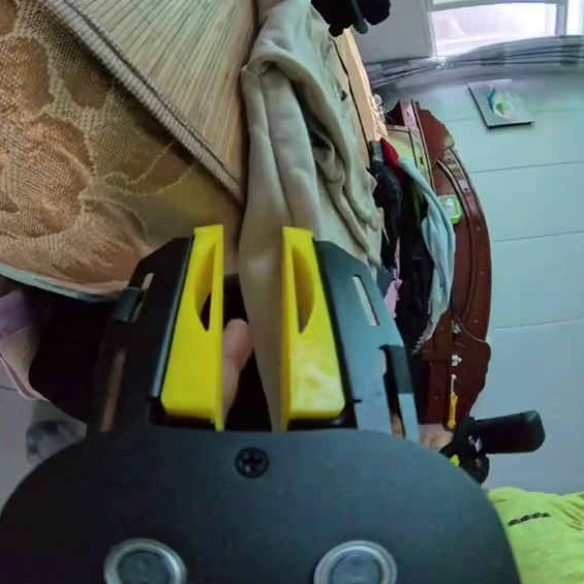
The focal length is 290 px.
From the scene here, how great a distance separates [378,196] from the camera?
3.510 ft

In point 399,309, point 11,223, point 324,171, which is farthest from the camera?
point 399,309

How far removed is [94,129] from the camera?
0.107 meters

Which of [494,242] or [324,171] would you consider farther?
[494,242]

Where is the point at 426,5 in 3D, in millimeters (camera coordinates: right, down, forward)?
(1348, -2415, 1626)

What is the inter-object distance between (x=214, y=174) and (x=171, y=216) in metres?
0.040

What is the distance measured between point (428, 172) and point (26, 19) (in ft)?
8.288

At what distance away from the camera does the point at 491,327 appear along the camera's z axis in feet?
5.901

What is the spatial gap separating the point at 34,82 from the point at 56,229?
91mm

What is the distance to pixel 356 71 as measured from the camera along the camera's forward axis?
119.5 centimetres

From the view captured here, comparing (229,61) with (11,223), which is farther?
(229,61)

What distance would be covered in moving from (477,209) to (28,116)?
8.208 ft

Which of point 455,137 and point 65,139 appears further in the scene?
point 455,137

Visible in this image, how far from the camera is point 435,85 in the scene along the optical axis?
241.5 centimetres

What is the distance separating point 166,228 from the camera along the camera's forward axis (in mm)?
180

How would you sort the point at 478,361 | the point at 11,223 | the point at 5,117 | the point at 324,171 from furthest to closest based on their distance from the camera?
the point at 478,361
the point at 324,171
the point at 11,223
the point at 5,117

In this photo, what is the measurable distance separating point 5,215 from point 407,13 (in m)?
3.162

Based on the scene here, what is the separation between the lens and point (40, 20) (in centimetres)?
5.4

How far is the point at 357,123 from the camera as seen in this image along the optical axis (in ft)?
3.166

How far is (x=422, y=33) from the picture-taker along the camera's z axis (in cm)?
192.0

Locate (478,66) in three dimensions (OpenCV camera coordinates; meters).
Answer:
(2.022, -2.121, 2.059)

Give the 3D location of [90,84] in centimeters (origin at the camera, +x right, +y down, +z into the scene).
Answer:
(-9.4, -9.5, 9.1)

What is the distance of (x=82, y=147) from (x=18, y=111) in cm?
3.9
